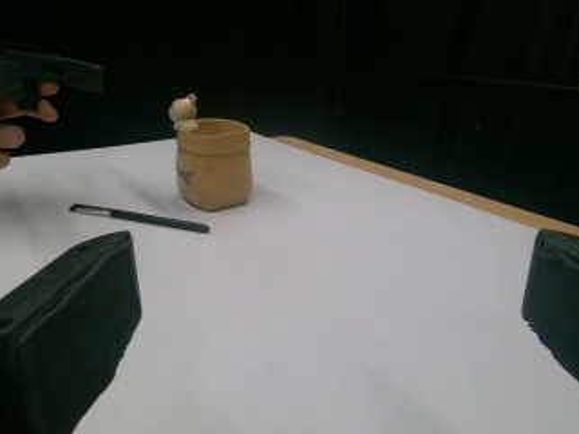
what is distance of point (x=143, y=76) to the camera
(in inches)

39.4in

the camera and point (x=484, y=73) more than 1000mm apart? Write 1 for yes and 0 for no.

1

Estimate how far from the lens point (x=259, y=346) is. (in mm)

224mm

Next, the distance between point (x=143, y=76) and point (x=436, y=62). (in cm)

102.9cm

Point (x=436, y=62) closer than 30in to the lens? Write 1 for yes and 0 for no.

0

